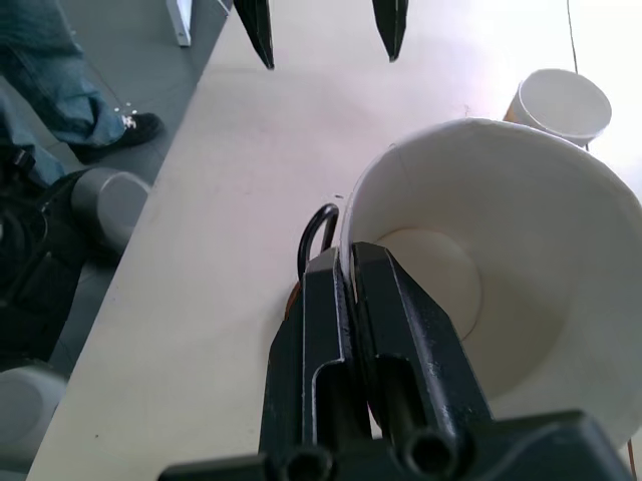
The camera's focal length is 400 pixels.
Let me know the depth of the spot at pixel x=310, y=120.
375 mm from the camera.
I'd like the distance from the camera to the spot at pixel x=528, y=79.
Roughly 304 mm.
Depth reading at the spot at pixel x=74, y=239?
Depth: 454 mm.
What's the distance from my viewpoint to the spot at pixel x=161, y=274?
Roughly 300 mm from the viewpoint.
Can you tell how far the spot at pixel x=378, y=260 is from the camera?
Around 77 mm.
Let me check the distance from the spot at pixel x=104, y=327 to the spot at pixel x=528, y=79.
About 366 mm apart.
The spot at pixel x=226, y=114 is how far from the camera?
The camera is 367 mm from the spot at pixel x=226, y=114.
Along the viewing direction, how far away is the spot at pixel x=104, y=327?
I'd estimate 279 mm.
